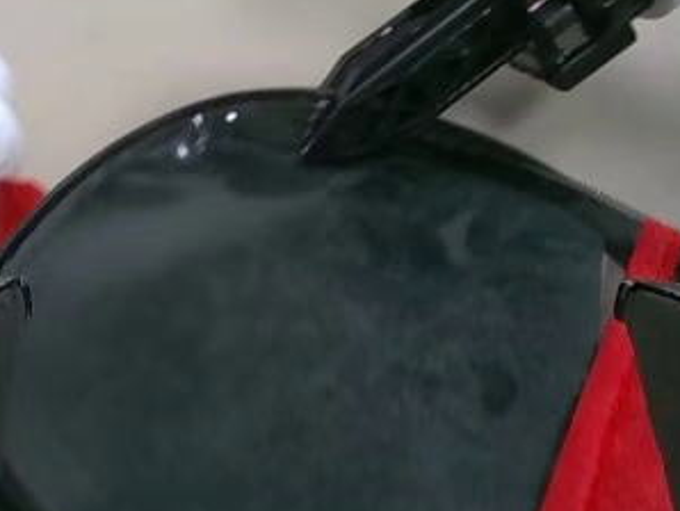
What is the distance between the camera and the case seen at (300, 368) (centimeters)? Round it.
~23 cm

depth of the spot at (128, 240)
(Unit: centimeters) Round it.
~25 cm

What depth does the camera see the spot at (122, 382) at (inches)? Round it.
~9 in

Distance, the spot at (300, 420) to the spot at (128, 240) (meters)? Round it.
~0.08 m

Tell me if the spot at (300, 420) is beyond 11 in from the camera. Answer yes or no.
no

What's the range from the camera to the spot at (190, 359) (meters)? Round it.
~0.23 m

